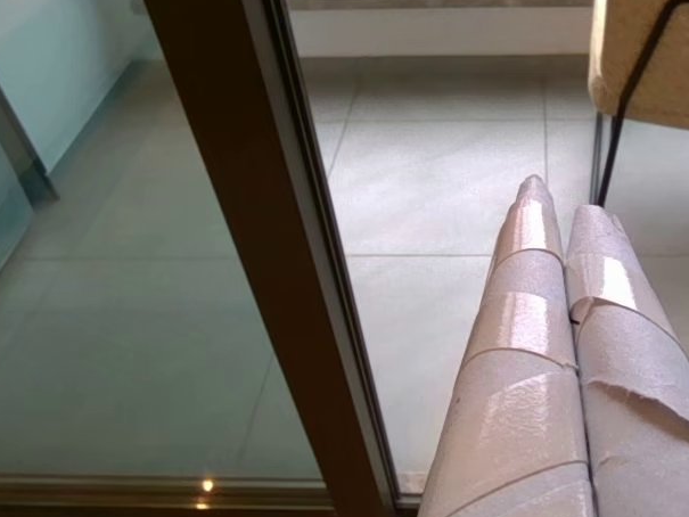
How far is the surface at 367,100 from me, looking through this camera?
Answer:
237 cm
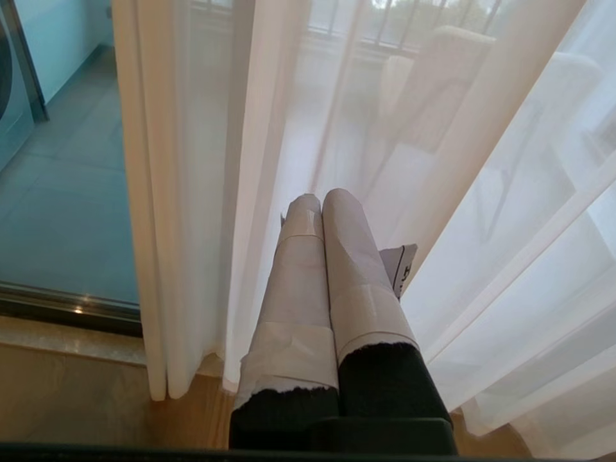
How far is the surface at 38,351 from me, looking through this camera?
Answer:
109 cm
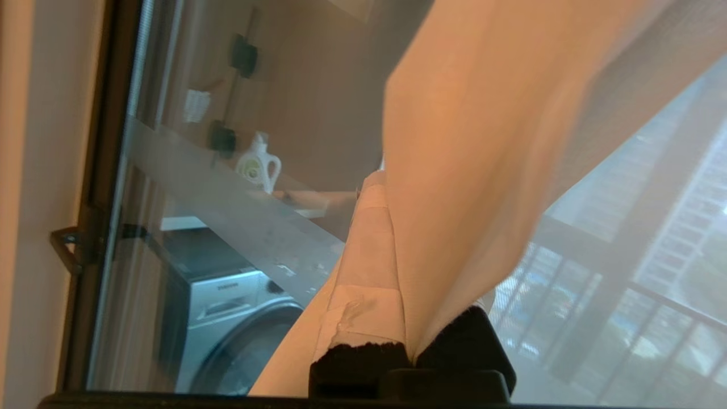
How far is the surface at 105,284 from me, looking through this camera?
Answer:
68 cm
